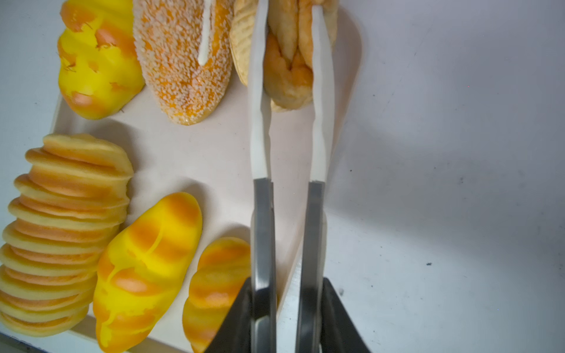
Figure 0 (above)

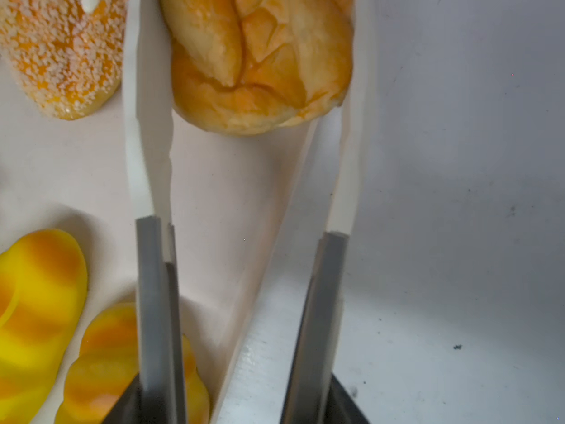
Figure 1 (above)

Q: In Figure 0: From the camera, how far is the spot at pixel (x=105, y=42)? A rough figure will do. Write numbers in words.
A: thirteen centimetres
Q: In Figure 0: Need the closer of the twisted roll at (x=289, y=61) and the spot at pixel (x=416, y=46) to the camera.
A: the twisted roll at (x=289, y=61)
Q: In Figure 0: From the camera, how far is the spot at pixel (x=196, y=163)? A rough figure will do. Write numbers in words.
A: seventeen centimetres
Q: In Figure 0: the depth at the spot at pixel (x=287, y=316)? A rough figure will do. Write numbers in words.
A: eighteen centimetres
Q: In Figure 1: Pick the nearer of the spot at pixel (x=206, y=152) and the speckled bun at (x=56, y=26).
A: the speckled bun at (x=56, y=26)
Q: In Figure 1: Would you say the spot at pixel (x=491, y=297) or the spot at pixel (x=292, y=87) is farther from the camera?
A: the spot at pixel (x=491, y=297)
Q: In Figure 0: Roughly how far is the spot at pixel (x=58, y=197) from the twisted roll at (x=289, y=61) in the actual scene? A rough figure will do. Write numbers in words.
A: seventeen centimetres
